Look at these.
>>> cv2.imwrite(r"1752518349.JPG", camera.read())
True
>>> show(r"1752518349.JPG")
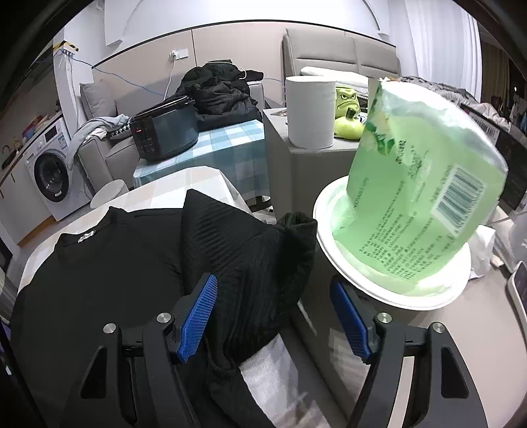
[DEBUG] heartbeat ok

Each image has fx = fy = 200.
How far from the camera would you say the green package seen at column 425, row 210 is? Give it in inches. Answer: The distance between the lens and the green package seen at column 425, row 210 is 4.1 inches.
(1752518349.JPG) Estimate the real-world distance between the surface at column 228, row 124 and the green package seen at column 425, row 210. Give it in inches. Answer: In the real scene, the surface at column 228, row 124 and the green package seen at column 425, row 210 are separated by 44.8 inches, point to point.
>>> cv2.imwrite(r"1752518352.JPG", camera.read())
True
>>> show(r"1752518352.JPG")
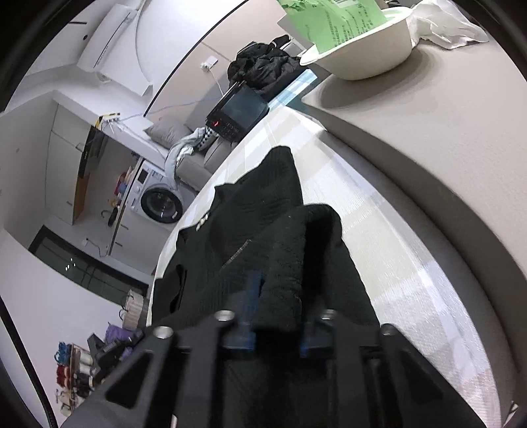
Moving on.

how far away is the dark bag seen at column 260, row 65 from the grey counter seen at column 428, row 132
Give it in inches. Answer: The vector from the grey counter seen at column 428, row 132 to the dark bag seen at column 260, row 65 has a length of 54.5 inches.
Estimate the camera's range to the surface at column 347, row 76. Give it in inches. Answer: The distance from the camera to the surface at column 347, row 76 is 5.7 inches.
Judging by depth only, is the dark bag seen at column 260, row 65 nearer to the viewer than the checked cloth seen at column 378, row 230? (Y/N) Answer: N
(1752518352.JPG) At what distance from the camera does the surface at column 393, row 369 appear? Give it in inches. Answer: The photo places the surface at column 393, row 369 at a depth of 1.8 inches.
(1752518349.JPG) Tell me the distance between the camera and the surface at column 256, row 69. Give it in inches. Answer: Looking through the camera, the surface at column 256, row 69 is about 83.8 inches away.
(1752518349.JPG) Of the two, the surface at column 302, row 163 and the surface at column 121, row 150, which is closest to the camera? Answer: Between the surface at column 302, row 163 and the surface at column 121, row 150, the one more in the foreground is the surface at column 302, row 163.
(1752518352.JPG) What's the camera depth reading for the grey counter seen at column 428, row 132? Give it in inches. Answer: Measured from the camera, the grey counter seen at column 428, row 132 is 3.4 inches away.
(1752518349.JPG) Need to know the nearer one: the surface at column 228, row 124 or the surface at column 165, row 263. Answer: In the depth comparison of the surface at column 228, row 124 and the surface at column 165, row 263, the closer one is the surface at column 165, row 263.
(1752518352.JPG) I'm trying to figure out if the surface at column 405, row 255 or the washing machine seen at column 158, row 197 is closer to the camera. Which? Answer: Of the surface at column 405, row 255 and the washing machine seen at column 158, row 197, the shallower in depth is the surface at column 405, row 255.
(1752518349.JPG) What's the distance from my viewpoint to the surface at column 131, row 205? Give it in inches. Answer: The distance from the camera to the surface at column 131, row 205 is 14.6 inches.
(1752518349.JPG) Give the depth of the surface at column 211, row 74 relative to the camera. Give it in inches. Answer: The range from the camera to the surface at column 211, row 74 is 61.6 inches.
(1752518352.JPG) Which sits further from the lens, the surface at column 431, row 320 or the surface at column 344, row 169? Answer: Of the surface at column 344, row 169 and the surface at column 431, row 320, the one farther from the camera is the surface at column 344, row 169.
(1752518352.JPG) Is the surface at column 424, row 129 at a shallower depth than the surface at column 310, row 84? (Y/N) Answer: Y
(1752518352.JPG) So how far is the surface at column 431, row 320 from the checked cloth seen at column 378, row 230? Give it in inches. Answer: The distance separating the surface at column 431, row 320 and the checked cloth seen at column 378, row 230 is roughly 3.3 inches.
